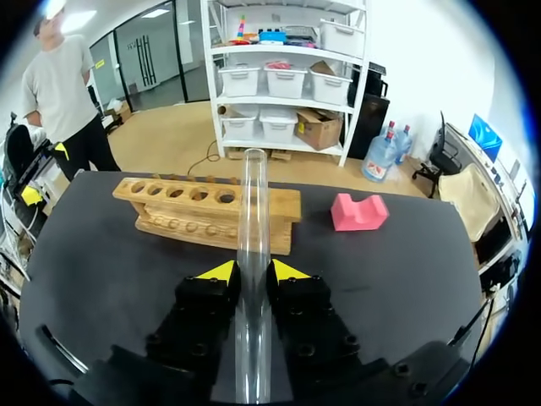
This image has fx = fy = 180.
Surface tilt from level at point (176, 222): 10 degrees
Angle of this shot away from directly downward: 40 degrees
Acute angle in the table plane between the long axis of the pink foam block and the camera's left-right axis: 2 degrees
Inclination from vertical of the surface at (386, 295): 90 degrees
